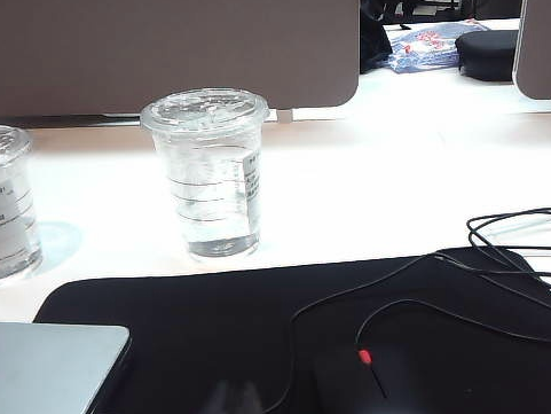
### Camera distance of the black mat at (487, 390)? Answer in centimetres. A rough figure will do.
29

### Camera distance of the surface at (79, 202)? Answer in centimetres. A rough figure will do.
54

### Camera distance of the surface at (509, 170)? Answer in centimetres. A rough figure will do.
55

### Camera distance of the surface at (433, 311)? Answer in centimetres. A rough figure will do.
35

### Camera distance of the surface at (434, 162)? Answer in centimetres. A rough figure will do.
58

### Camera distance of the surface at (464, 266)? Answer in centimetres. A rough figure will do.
39

